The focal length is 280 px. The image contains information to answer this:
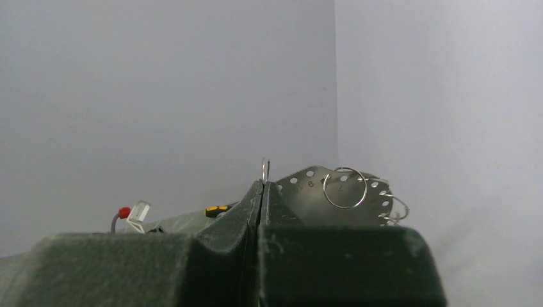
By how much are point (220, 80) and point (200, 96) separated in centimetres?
6.2

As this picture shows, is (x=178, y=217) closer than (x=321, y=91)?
No

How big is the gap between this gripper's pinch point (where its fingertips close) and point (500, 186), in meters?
0.32

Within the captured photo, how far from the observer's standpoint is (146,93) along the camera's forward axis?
2.057 feet

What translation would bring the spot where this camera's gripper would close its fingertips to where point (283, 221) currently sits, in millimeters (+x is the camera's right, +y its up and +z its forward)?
(8, -3, -62)

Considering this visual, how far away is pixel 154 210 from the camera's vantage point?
758mm

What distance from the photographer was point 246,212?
0.10 meters

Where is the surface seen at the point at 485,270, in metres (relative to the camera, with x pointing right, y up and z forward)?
(0.283, -0.161, 0.372)

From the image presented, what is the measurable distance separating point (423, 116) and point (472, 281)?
9.85 inches

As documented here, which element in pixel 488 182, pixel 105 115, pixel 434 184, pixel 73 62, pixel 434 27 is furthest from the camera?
pixel 105 115

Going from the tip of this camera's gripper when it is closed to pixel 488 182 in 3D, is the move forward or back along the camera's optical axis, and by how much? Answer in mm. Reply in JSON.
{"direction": "forward", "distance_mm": 191}

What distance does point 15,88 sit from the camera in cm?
56.5

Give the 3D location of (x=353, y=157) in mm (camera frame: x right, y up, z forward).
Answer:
(198, -14, 717)

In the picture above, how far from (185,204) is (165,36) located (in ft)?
1.42

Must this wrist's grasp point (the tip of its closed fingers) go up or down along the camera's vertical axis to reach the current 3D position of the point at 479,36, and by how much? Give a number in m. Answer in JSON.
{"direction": "up", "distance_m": 0.151}

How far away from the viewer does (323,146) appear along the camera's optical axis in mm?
794

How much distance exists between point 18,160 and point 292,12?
70.9cm

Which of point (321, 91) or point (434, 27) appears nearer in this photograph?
point (434, 27)

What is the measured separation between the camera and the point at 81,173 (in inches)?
26.42

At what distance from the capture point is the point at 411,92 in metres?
0.44

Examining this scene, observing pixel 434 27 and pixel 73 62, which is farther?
pixel 73 62

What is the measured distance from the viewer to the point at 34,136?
2.010 ft

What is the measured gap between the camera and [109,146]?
658mm

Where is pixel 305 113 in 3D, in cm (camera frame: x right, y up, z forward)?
(7.7, 10.3, 73.8)

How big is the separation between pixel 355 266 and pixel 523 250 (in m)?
0.41

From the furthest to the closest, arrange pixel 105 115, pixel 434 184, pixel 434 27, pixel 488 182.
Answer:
pixel 105 115 > pixel 434 184 > pixel 434 27 > pixel 488 182

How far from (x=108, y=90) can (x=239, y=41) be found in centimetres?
31.0
